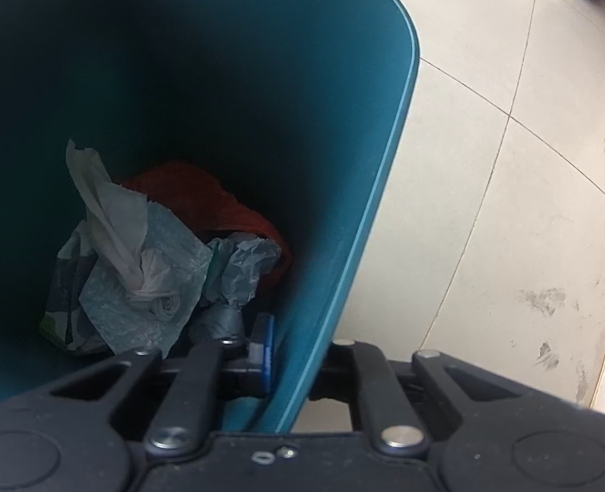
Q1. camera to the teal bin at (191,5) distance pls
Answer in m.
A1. The depth is 0.174 m.

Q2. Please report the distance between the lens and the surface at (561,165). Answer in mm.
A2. About 460 mm.

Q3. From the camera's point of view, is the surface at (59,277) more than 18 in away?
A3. No

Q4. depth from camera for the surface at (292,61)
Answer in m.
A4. Around 0.183 m.

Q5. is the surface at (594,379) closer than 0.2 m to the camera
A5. No

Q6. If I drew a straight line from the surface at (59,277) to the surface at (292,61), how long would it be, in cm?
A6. Straight line: 22.8 cm.

